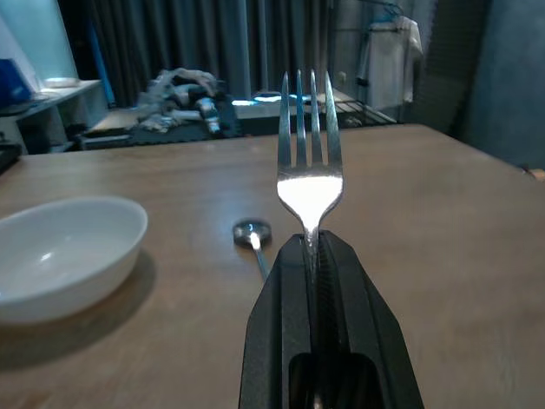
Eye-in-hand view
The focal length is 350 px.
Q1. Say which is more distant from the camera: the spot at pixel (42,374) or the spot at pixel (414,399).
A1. spot at pixel (42,374)

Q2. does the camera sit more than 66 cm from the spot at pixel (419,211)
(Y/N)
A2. N

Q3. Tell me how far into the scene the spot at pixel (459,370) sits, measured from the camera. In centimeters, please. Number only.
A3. 21.0

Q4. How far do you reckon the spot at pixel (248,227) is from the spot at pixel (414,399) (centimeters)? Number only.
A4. 29.4

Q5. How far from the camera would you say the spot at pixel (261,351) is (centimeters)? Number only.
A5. 6.8

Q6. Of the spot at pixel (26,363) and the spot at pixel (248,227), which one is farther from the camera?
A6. spot at pixel (248,227)

